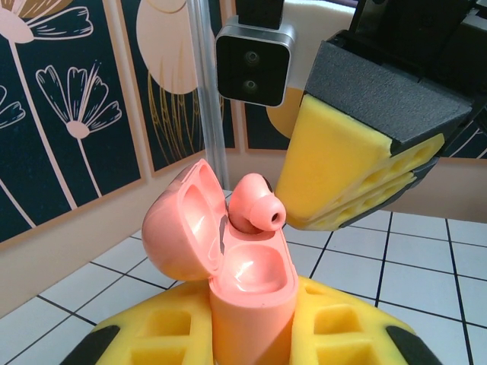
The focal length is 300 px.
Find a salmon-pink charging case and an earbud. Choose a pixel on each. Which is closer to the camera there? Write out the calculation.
Salmon-pink charging case: at (190, 237), depth: about 6.3 cm
Earbud: at (256, 211), depth: about 9.4 cm
Comparison: 6.3 < 9.4
Closer: salmon-pink charging case
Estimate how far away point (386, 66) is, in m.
0.121
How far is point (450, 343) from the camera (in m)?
0.348
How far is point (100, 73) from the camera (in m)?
0.563
